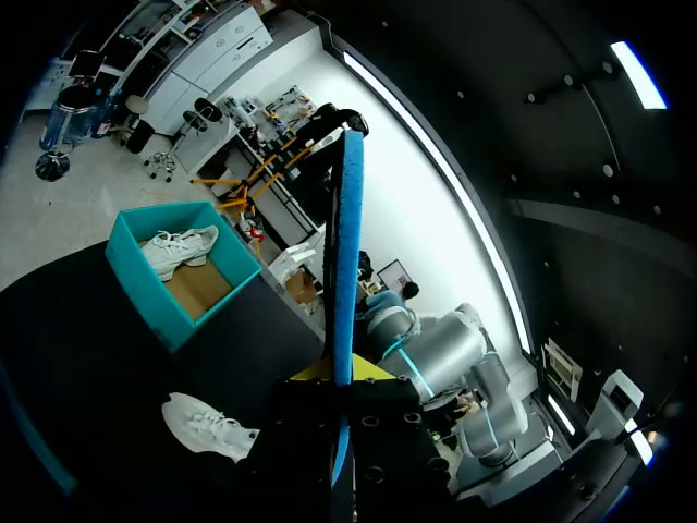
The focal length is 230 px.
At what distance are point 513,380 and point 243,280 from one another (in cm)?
536.1

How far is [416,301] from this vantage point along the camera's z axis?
11.086ft

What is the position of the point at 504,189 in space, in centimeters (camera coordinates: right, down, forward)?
(214.2, -105.8, 245.3)

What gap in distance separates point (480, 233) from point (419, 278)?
3.680 feet

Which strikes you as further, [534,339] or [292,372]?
[534,339]

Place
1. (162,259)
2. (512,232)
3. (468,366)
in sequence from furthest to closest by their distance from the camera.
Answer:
1. (512,232)
2. (162,259)
3. (468,366)

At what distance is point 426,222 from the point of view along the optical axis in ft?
10.080

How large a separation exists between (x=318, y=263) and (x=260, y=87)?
2.850m

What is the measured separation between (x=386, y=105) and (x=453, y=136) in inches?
41.74

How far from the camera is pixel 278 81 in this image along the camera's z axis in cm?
250.5

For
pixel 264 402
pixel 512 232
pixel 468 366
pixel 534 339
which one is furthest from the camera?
pixel 534 339

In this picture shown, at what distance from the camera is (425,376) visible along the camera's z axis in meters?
0.277

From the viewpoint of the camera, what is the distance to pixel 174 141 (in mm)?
2106

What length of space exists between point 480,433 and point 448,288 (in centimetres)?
321.7

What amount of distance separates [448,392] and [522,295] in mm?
2053

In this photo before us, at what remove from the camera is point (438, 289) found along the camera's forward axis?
10.896ft

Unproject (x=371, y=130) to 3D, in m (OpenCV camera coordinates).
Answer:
(0.346, -1.875, 2.746)

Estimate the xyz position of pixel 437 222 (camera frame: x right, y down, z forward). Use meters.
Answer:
(1.292, -0.632, 3.067)

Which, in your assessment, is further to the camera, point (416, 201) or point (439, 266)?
point (439, 266)

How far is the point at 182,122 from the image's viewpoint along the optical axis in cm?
201.9

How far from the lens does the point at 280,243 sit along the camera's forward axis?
320.4 centimetres

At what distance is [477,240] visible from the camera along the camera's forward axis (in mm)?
3113

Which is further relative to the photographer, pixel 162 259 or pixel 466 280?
pixel 466 280
